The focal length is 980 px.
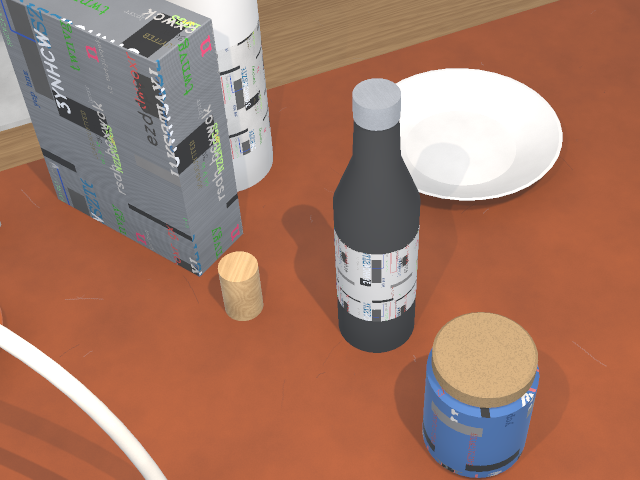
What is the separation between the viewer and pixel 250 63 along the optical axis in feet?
2.59

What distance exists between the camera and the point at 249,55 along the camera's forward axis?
0.79 m

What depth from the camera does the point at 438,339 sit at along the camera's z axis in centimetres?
63.1

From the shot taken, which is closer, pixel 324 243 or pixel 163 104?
pixel 163 104

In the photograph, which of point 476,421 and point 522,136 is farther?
point 522,136

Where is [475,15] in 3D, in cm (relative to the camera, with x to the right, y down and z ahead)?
(33.3, -48.0, 208.9)

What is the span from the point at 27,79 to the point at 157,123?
0.14 meters

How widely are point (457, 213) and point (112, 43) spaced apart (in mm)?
337

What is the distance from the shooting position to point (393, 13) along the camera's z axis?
2107 mm

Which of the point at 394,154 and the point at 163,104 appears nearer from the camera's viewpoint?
the point at 394,154

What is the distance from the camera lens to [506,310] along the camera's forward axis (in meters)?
0.77

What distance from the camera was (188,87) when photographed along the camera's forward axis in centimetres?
68.7

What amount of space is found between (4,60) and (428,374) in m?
1.64

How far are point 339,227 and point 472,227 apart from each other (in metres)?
0.20

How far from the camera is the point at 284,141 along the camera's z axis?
918 mm

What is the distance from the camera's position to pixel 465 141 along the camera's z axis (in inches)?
35.50

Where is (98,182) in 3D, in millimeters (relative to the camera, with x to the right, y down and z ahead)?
(-183, -48, 809)
